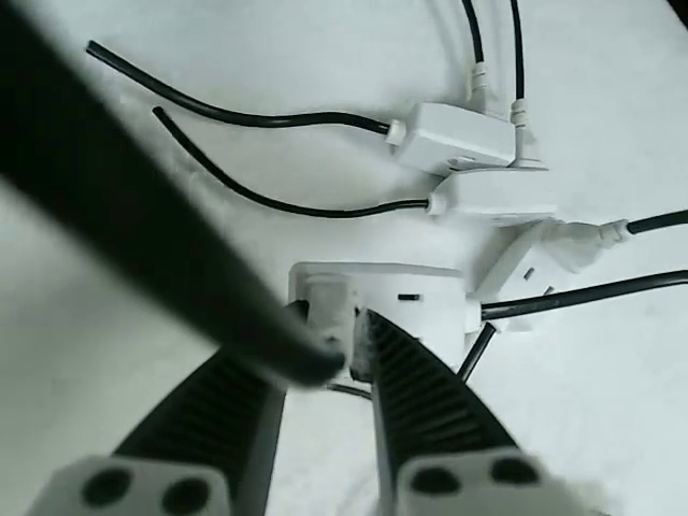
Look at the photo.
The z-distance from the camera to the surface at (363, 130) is 0.22 m.
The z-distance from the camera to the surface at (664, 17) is 0.28 m.
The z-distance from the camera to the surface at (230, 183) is 0.20 m.
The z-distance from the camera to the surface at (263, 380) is 0.11 m.
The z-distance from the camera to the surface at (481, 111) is 0.22 m.
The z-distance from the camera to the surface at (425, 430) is 0.09 m.
